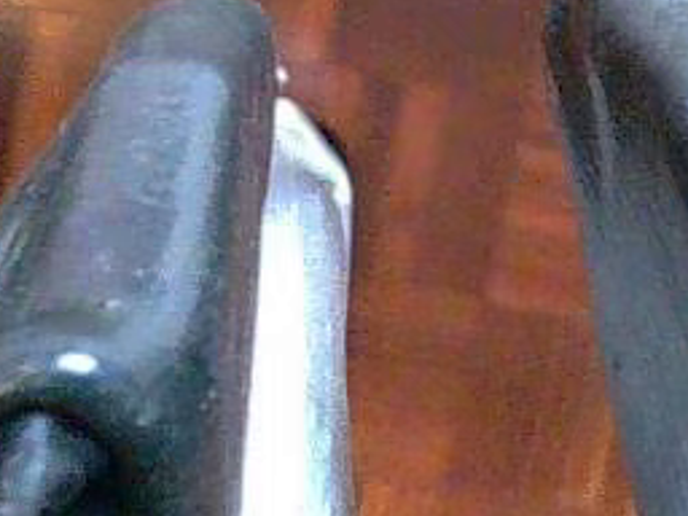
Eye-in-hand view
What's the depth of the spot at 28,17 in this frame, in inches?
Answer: The depth is 25.3 inches.
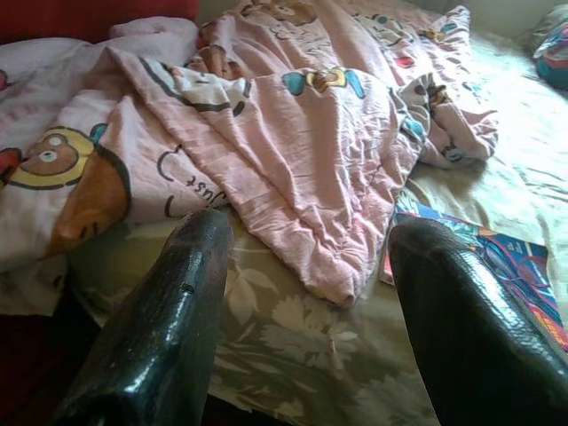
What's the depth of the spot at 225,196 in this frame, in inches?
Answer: The depth is 15.8 inches.
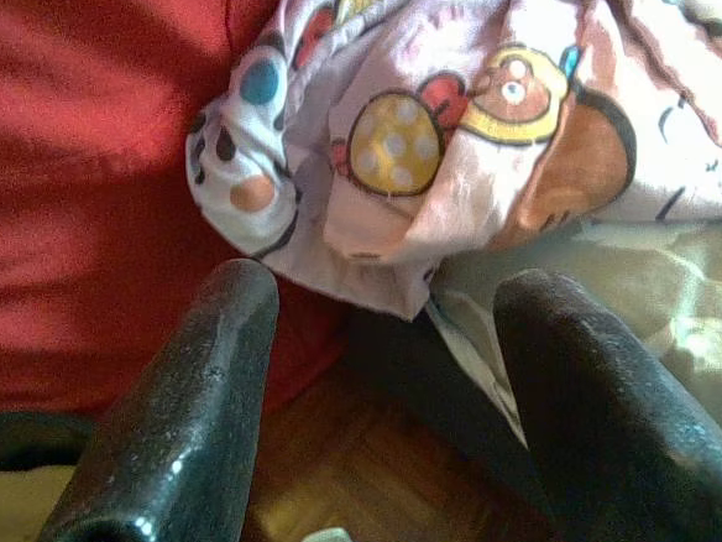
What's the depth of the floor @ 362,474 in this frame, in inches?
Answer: The depth is 25.0 inches.
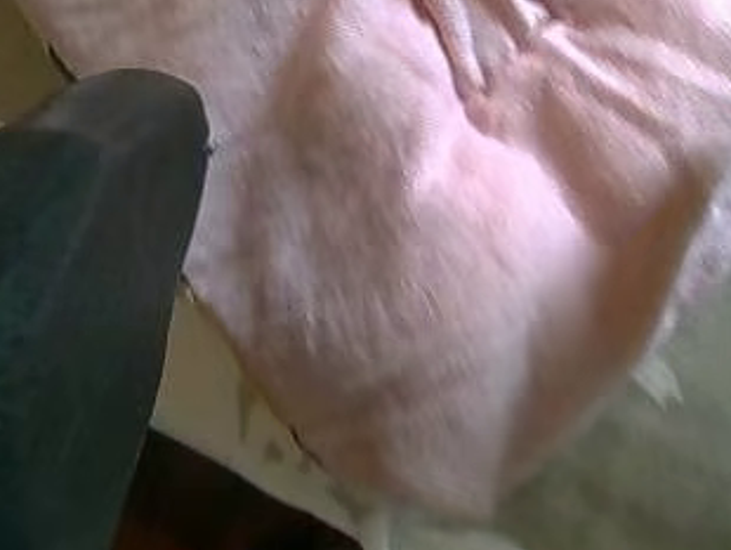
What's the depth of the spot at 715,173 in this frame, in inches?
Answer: The depth is 4.7 inches.
